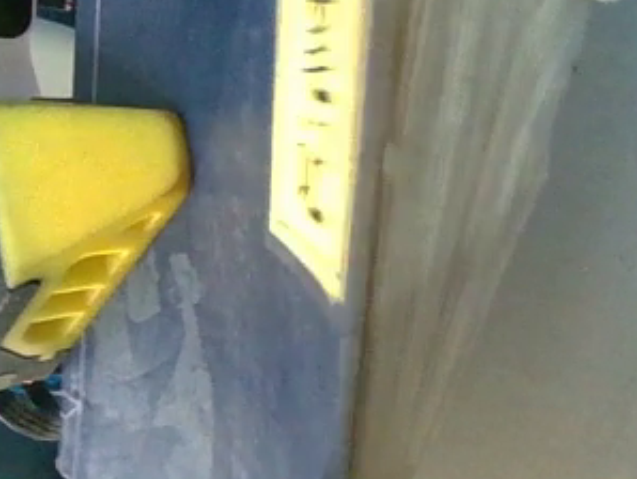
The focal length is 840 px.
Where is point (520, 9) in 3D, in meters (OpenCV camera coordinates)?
(0.020, -0.023, 0.081)

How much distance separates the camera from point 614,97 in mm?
95

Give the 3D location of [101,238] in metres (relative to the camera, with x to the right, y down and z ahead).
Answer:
(-0.038, 0.000, 0.149)

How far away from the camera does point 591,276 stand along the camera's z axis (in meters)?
0.100

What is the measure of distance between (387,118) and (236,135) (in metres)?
0.063

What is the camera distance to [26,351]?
172 millimetres

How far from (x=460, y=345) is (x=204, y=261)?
0.071 m

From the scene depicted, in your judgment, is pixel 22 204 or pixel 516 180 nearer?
pixel 516 180

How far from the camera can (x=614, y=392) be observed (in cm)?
10.7

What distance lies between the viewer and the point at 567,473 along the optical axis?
108mm

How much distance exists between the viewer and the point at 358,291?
0.079 metres

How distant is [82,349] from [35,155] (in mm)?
56

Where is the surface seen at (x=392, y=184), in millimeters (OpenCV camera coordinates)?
(7, -5, 79)

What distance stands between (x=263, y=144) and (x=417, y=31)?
5.6cm

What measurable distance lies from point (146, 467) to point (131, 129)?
0.066 m

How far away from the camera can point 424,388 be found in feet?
0.270

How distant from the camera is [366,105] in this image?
77 millimetres

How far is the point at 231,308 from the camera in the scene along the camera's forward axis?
139 mm

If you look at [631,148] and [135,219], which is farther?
[135,219]

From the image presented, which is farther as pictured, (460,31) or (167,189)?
(167,189)
